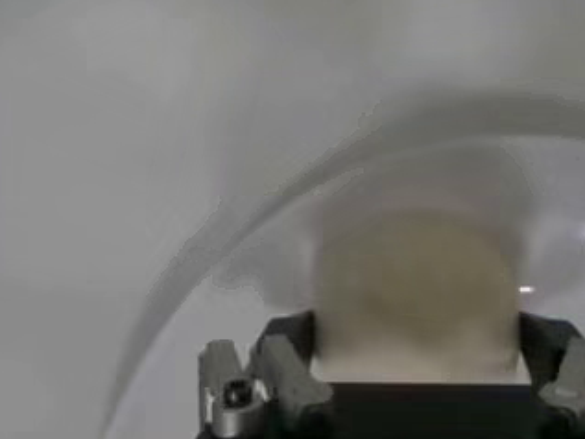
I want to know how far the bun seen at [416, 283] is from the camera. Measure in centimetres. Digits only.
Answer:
22.4
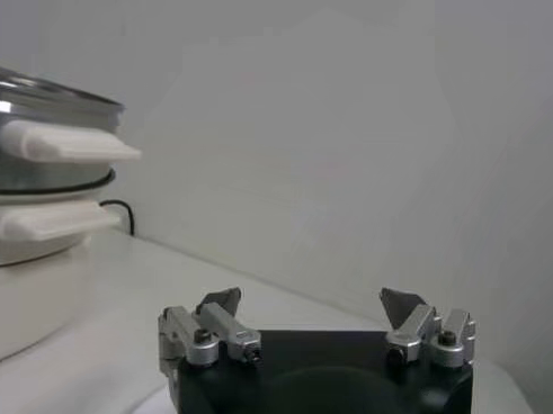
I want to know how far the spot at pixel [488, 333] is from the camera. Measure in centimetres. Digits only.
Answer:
50.3
